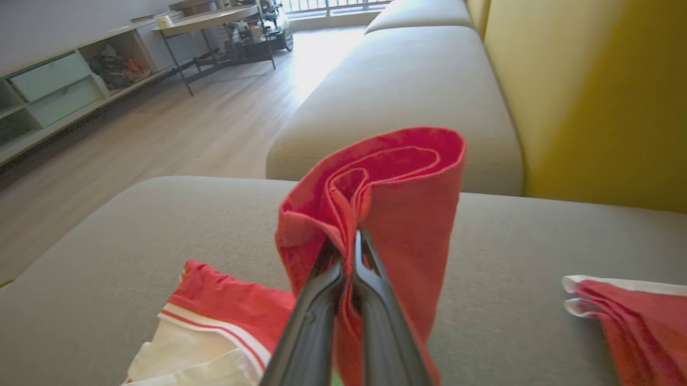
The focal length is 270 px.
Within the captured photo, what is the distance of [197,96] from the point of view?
6.873ft

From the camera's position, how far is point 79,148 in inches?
67.74

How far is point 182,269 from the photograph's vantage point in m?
0.335

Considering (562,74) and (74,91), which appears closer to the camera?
(562,74)

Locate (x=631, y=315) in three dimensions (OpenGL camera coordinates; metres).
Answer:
(0.209, -0.090, -0.182)

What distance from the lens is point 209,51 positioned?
8.668ft

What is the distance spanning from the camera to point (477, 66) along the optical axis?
0.778 metres

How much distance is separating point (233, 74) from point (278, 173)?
7.197 feet

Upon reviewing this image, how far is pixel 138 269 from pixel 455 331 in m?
0.389

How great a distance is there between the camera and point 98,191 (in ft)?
4.295

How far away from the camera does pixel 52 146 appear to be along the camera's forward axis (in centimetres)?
183.4

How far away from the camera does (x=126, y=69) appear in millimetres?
2080

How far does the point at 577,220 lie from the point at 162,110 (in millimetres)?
2432

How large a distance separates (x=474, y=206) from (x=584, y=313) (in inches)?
6.40

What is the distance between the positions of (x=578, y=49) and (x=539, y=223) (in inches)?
10.91

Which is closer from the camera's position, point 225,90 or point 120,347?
point 120,347

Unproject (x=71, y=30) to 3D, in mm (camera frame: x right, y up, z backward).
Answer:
(-1998, 1181, -1818)

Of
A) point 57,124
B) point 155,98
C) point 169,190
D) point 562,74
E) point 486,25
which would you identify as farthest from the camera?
point 155,98

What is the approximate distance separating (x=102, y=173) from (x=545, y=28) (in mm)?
1985

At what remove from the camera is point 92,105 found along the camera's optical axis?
1792 millimetres

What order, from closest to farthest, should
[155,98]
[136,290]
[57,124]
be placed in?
[136,290]
[57,124]
[155,98]

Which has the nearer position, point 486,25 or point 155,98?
point 486,25

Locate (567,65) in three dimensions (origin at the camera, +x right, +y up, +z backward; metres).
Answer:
(0.348, 0.197, -0.402)
